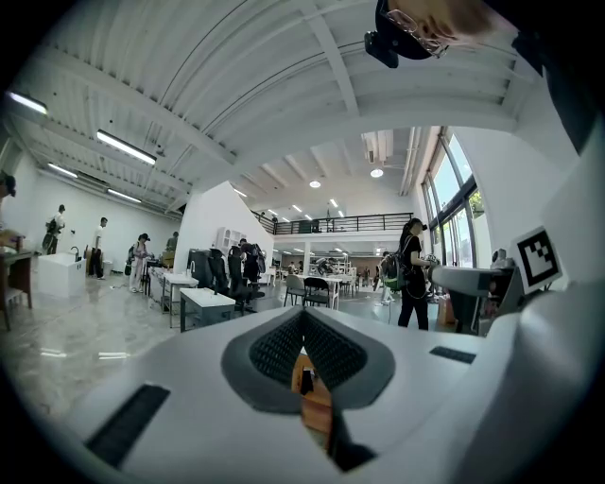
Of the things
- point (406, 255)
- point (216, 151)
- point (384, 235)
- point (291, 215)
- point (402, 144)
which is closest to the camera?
point (406, 255)

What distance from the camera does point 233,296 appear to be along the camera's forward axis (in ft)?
6.158

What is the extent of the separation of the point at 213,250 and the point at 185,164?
175.3 centimetres

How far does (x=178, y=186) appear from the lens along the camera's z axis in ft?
8.540

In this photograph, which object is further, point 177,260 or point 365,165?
point 365,165

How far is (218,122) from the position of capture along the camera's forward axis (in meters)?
1.330

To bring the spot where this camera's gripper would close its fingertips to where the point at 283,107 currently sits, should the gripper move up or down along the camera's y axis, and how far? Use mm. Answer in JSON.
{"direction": "up", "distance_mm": 1478}

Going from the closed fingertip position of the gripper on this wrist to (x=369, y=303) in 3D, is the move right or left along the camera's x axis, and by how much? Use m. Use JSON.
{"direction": "right", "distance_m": 1.870}

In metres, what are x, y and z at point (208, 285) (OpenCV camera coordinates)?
(-1.835, 0.913, 2.440)

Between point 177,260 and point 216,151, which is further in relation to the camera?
point 177,260

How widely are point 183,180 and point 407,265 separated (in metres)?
4.456

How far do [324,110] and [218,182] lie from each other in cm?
210.1

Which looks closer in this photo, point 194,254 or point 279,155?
point 279,155

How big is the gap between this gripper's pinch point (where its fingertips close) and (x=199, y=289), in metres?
2.093

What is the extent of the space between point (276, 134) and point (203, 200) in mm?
2665

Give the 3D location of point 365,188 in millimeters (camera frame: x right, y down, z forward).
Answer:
(3192, -2578, 6667)

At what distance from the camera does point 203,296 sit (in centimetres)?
137.4

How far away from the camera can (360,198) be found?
6.808 m

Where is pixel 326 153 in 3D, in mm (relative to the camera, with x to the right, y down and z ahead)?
(1077, -3796, 5715)

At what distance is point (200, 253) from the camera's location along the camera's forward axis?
8.183 feet

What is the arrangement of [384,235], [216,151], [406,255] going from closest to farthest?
[406,255], [216,151], [384,235]

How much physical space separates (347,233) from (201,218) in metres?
5.778

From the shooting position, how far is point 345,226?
272.05 inches

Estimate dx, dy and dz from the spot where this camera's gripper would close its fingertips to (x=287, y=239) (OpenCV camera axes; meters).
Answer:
(-0.784, -0.044, 7.576)

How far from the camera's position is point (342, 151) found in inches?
214.50

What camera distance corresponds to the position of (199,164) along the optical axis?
84.52 inches

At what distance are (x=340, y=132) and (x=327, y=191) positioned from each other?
643.4 centimetres
